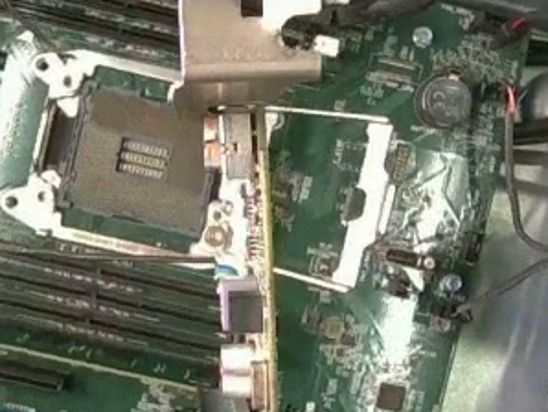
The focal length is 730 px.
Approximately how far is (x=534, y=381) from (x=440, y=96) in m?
0.132

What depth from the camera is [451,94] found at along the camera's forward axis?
29.7 cm

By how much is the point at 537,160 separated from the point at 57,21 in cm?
21.0

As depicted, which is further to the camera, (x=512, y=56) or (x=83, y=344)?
(x=512, y=56)

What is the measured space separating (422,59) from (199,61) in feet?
0.614

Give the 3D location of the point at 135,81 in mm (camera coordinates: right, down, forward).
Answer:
(-56, -49, 286)

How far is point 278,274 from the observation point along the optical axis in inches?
11.62

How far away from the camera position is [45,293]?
0.922 feet

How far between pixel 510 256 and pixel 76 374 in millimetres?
185

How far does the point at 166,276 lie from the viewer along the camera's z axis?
0.943ft

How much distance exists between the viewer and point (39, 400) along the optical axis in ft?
0.927

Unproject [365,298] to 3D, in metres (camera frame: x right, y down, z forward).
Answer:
(0.037, 0.038, 0.300)

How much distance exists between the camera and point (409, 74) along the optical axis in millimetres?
301

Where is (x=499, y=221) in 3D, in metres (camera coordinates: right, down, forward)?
(0.092, 0.007, 0.309)

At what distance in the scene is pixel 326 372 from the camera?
11.74 inches

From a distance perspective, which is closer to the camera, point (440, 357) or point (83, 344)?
point (83, 344)

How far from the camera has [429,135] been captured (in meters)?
0.303

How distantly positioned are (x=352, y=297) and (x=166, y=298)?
0.075m

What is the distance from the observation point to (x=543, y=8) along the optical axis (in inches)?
11.55

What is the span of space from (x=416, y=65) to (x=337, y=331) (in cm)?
11.3
